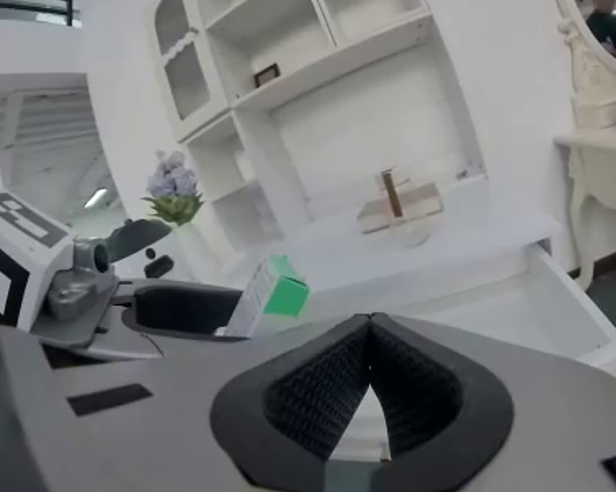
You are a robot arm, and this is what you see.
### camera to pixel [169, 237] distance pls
122.5 cm

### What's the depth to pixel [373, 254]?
52.1 cm

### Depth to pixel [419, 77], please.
68.0 cm

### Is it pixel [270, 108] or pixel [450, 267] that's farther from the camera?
pixel [270, 108]

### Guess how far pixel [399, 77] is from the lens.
70.7 cm

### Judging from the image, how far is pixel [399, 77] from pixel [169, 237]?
126.3 cm

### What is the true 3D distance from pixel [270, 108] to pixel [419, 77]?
60.4 cm

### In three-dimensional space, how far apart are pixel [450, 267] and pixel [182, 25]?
119.2 cm

